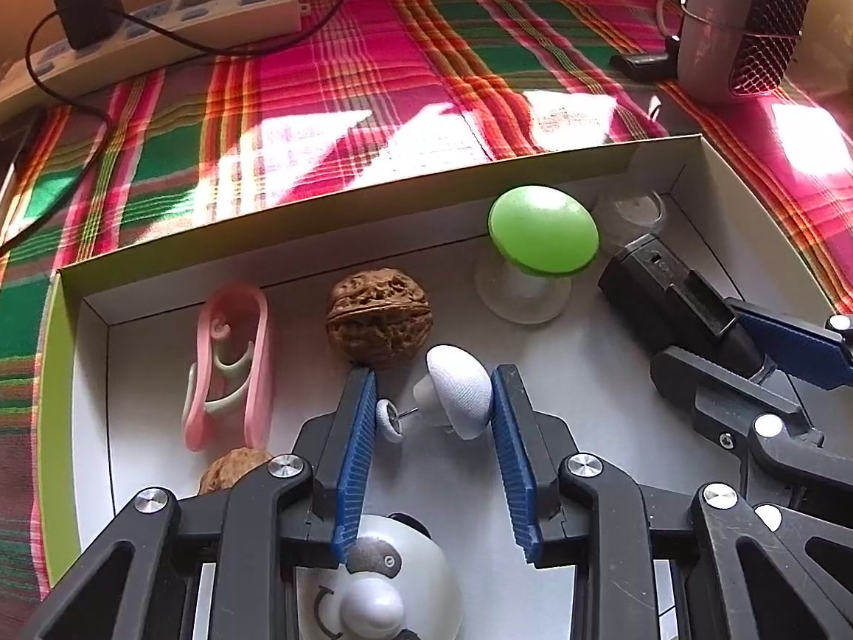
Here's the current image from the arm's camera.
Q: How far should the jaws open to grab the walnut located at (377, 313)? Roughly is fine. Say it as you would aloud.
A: Twenty-nine millimetres.
